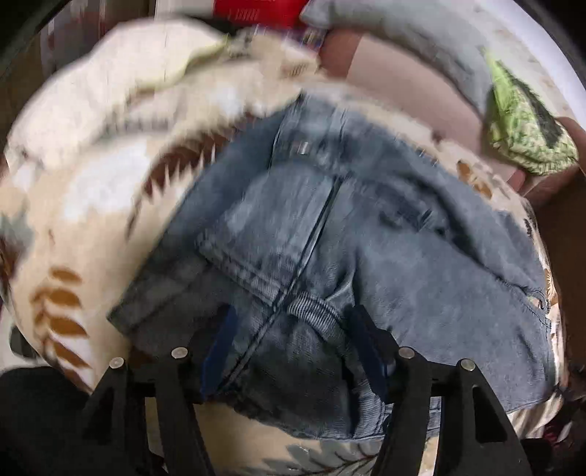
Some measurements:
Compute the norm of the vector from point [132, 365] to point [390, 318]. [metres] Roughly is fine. 0.15 m
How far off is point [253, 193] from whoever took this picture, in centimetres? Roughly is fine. 14 cm
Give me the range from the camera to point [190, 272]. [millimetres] 114 mm
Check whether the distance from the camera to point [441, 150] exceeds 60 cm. no
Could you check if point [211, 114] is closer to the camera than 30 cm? yes
